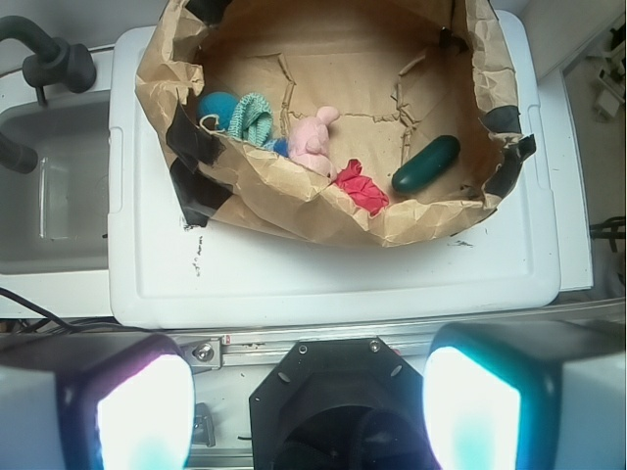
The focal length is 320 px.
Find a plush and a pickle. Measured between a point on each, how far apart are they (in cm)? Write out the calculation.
Plush: pixel (313, 140), depth ≈ 26.0 cm
Pickle: pixel (426, 164), depth ≈ 27.4 cm
Offset in the image plane ≈ 9.8 cm
Depth offset = 27.4 - 26.0 = 1.4 cm
Total distance = sqrt(offset in the image plane^2 + depth offset^2) = sqrt(9.8^2 + 1.4^2) = 9.9 cm
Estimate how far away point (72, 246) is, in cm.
30.3
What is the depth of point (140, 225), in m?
0.294
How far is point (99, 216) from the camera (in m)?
0.305
